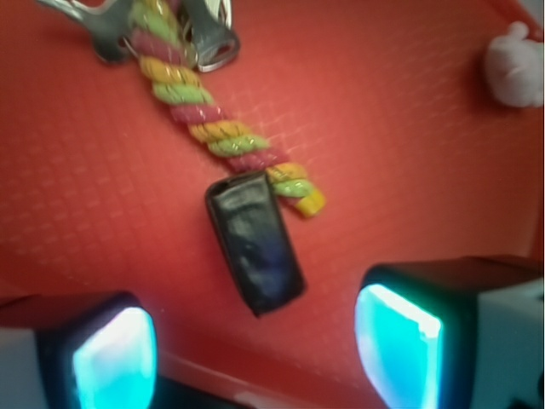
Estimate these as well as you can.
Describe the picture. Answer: A small dark rectangular object and a colourful twisted stick lie on a red textured surface, with a metal clip at the top, a small white object at the right, and glowing gripper fingers at the bottom.
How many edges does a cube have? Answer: Twelve edges
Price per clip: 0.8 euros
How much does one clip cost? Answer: One clip costs 0.8 euros.
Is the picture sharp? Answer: No, it's somewhat blurry.
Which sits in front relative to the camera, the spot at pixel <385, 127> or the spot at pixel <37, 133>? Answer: The spot at pixel <37, 133>
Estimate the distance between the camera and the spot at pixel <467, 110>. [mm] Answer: Approximately 156 mm
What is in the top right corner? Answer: It is a small white object that looks like a little figurine.
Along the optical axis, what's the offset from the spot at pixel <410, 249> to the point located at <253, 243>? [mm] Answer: Approximately -47 mm
